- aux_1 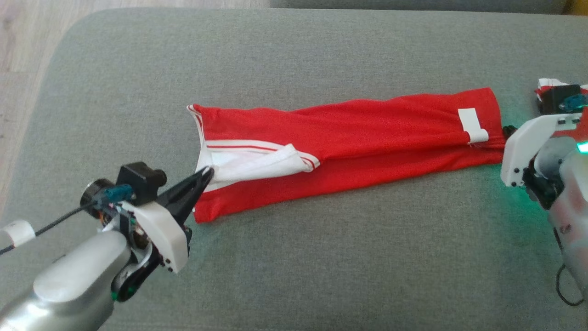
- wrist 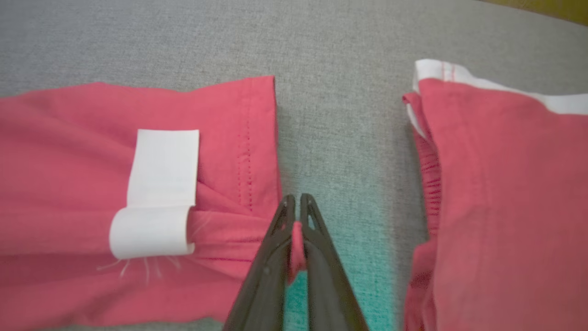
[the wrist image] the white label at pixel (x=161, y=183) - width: 3 centimetres
